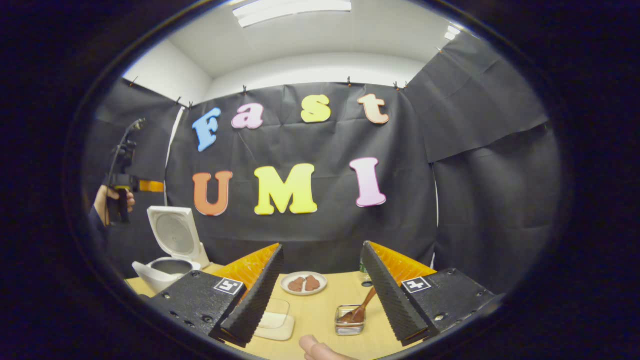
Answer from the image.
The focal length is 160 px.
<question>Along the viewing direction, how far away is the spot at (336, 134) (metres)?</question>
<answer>About 0.946 m from the camera.</answer>
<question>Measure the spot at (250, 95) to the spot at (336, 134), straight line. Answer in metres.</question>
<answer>The distance is about 0.759 m.</answer>
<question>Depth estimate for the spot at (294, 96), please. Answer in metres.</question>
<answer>Looks like 0.973 m.</answer>
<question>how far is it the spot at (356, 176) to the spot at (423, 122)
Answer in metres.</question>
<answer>About 0.653 m.</answer>
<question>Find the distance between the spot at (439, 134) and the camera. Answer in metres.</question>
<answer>0.723 m from the camera.</answer>
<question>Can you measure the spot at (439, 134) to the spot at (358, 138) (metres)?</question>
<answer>Straight line: 0.522 m.</answer>
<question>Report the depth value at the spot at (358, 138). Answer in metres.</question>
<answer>The depth is 0.926 m.</answer>
